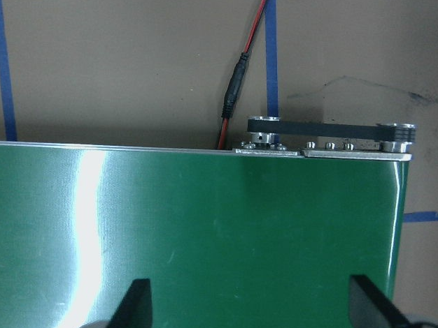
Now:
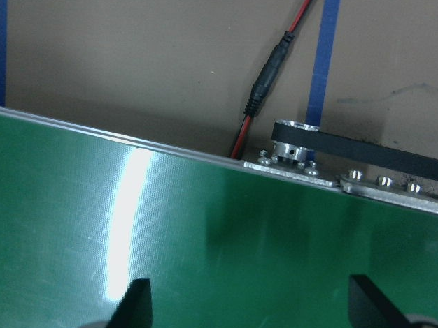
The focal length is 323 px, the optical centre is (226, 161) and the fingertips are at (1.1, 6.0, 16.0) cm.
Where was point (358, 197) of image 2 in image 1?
[315, 158]
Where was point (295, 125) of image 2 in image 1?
[263, 118]
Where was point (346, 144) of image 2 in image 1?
[300, 126]
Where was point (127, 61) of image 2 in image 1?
[121, 90]
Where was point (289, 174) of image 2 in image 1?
[268, 151]
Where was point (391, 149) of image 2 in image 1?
[331, 124]
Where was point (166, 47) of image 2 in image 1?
[151, 76]
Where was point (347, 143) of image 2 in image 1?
[300, 125]
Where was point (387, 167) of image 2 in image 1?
[330, 136]
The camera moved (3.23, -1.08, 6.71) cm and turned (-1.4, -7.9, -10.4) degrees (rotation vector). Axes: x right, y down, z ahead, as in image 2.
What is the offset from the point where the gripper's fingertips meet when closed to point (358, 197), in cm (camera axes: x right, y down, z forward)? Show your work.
Same point in image 1: (315, 158)
Lens distortion: small
With the camera's turn undone = (315, 158) rotated by (1.4, 7.9, 10.4) degrees = (365, 171)
Parallax in y = 171 - 197 = -26 px
Pixels from centre = 171 - 161 = 10 px
Depth = (focal length * move down - pixels from centre * move ahead) / parallax = (323 * (-1.08) - 10 * 6.71) / (-26) = (-348.84 - 67.1) / (-26) = -415.94 / (-26) = 16.0 cm
Right of the camera = (x - centre x) * depth / focal length = (358 - 226) * 16.0 / 323 = 6.5 cm
Down from the camera = (y - centre y) * depth / focal length = (197 - 161) * 16.0 / 323 = 1.8 cm
Offset = (right, down, depth) - fingertips = (6.5, 1.8, 16.0) - (1.1, 6.0, 16.0) = (5.4, -4.2, 0.0) cm
If I closed now, would that point be between the fingertips? no
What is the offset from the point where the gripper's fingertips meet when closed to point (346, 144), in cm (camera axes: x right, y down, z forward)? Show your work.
Same point in image 1: (300, 126)
Lens distortion: small
With the camera's turn undone = (300, 126) rotated by (1.4, 7.9, 10.4) degrees = (355, 135)
Parallax in x = 355 - 346 = 9 px, too small to triangulate
Depth: about 17.3 cm
Right of the camera = (x - centre x) * depth / focal length = (346 - 226) * 17.3 / 323 = 6.4 cm
Down from the camera = (y - centre y) * depth / focal length = (144 - 161) * 17.3 / 323 = -0.9 cm
Offset = (right, down, depth) - fingertips = (6.4, -0.9, 17.3) - (1.1, 6.0, 16.0) = (5.3, -6.9, 1.3) cm
If I closed now, would that point be between the fingertips? no
